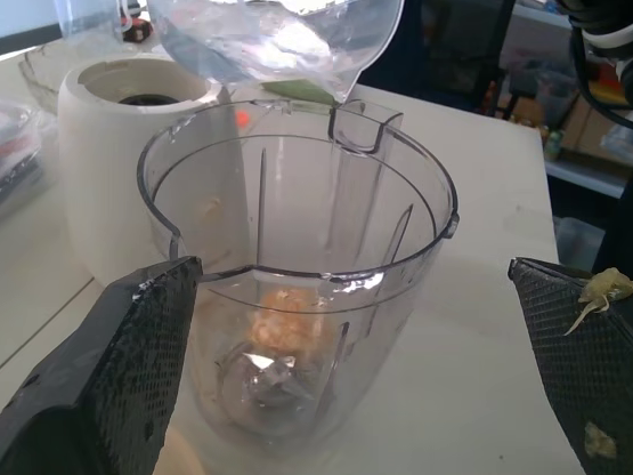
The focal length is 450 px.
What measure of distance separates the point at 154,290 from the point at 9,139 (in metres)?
0.40

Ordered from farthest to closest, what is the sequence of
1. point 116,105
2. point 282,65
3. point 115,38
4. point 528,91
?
point 528,91 → point 115,38 → point 116,105 → point 282,65

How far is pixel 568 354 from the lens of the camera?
3.09 inches

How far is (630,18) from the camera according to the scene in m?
0.28

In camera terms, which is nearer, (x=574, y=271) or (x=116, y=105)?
(x=574, y=271)

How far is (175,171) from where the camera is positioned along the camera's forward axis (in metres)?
0.20

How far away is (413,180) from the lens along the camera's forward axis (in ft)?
0.70

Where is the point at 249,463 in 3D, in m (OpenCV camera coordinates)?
(-0.040, 0.134, 0.266)

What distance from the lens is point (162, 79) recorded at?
32.6 cm

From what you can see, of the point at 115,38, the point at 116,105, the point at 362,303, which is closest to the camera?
the point at 362,303

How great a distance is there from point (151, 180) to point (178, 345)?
110 millimetres

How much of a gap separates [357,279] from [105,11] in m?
0.71

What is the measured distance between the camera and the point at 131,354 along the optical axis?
0.07m

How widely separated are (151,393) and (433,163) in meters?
0.16

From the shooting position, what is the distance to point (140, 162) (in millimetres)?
170

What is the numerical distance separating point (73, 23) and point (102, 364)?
0.74m

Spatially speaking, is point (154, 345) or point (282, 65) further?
point (282, 65)

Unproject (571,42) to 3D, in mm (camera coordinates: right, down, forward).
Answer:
(180, -137, 313)

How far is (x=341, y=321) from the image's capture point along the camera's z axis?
152mm

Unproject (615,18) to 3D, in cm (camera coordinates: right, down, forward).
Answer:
(18.7, -13.7, 27.8)

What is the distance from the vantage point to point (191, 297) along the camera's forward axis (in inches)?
3.71

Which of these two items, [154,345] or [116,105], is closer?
[154,345]

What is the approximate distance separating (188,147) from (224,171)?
30 mm
